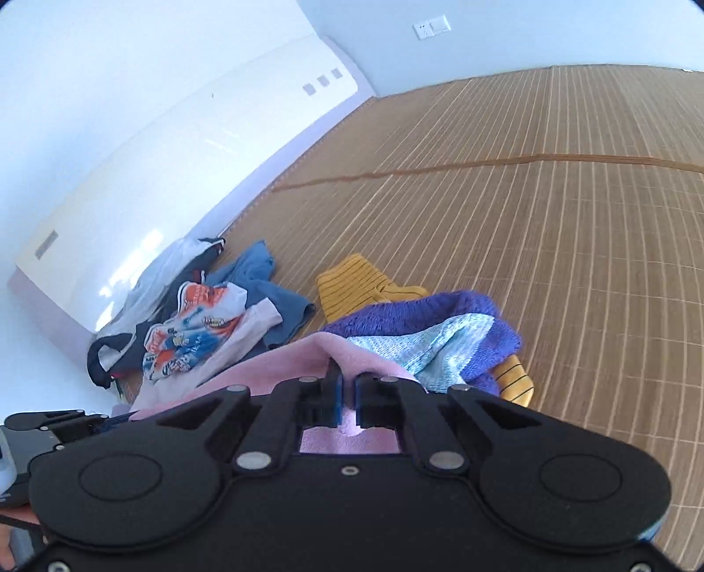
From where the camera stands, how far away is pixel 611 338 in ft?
0.907

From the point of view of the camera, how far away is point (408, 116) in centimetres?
109.5

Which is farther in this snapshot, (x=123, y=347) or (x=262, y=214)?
(x=262, y=214)

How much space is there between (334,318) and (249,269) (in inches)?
12.07

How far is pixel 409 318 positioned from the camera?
37.1 centimetres

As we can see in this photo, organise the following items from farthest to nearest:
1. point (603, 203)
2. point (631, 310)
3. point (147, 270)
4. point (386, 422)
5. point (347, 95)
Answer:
point (347, 95), point (147, 270), point (603, 203), point (631, 310), point (386, 422)

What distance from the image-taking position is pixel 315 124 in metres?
1.400

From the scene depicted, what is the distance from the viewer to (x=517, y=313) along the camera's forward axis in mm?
368

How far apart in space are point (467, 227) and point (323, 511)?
536mm

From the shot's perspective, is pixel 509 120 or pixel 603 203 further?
pixel 509 120

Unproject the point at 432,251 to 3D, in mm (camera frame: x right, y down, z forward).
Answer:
(137, -64, 523)

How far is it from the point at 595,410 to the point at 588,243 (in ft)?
0.798

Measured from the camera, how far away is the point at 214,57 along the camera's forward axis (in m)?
1.061

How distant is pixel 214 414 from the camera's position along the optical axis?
73 mm

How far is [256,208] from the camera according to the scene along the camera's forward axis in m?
1.145

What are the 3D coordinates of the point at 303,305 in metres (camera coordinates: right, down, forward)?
(-0.078, 0.025, 0.571)

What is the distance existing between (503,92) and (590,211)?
0.780 meters

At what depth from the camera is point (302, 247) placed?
74.5cm

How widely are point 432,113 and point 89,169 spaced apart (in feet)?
4.028

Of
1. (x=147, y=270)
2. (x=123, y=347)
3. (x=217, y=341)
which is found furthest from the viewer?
(x=147, y=270)

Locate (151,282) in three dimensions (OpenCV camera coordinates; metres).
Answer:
(-0.565, -0.024, 0.827)

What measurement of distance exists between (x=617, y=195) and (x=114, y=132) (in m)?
1.427

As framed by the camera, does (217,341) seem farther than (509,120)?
No
